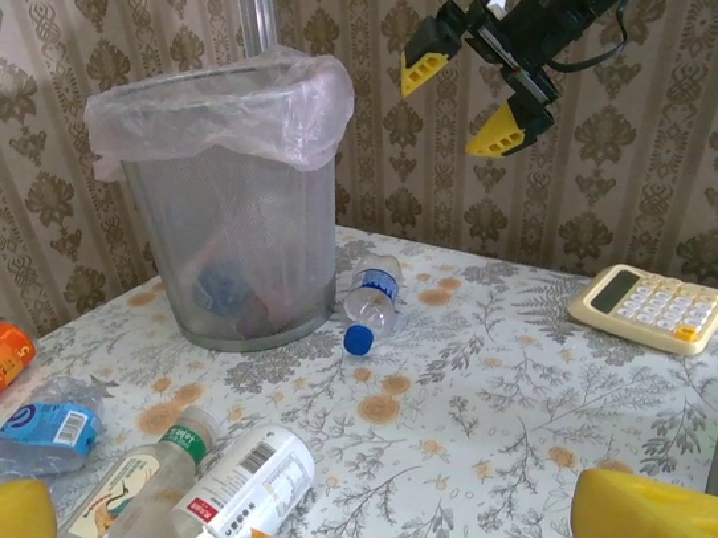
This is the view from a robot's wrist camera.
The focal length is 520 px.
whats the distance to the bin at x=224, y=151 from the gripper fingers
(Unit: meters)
0.402
